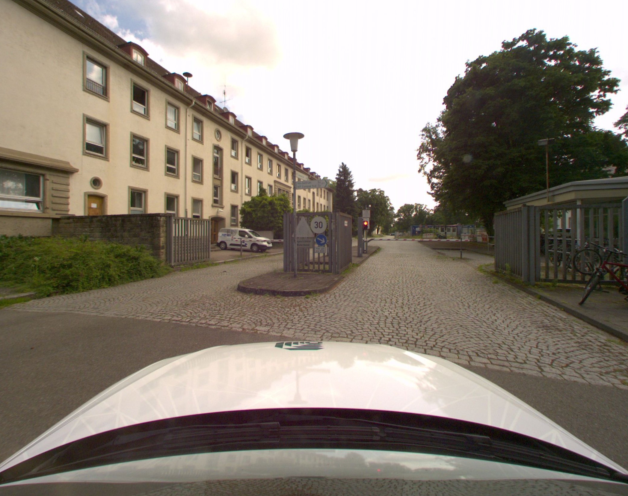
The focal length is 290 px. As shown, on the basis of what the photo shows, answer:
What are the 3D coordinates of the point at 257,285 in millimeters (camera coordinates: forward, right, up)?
(7376, -1478, -942)

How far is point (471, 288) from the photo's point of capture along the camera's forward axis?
28.1 ft

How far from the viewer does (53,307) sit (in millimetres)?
6273

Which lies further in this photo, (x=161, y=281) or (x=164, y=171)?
(x=164, y=171)

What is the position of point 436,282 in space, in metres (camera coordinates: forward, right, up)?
(9.34, 3.74, -1.03)

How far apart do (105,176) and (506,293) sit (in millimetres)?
19787

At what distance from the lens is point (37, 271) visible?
27.5 feet

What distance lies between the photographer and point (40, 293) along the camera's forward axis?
7444 millimetres

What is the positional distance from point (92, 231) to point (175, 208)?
29.9ft

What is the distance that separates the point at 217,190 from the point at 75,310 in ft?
80.6

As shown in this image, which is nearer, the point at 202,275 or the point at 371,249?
the point at 202,275

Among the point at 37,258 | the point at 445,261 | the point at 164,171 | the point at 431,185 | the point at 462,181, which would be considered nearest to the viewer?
the point at 37,258

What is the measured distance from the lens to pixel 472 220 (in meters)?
49.9

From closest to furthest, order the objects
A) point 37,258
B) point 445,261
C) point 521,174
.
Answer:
point 37,258 < point 445,261 < point 521,174

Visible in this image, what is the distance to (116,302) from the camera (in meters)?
6.39

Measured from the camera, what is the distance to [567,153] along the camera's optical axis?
82.0ft

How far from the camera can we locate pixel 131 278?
9.99m

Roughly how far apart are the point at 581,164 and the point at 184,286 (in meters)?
30.5

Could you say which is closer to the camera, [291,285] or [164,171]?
[291,285]

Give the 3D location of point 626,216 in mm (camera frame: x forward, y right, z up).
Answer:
(6504, 6472, 670)

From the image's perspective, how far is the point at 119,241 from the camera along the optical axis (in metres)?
12.5

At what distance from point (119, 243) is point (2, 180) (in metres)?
6.00

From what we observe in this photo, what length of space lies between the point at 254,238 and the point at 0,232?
13.8 metres
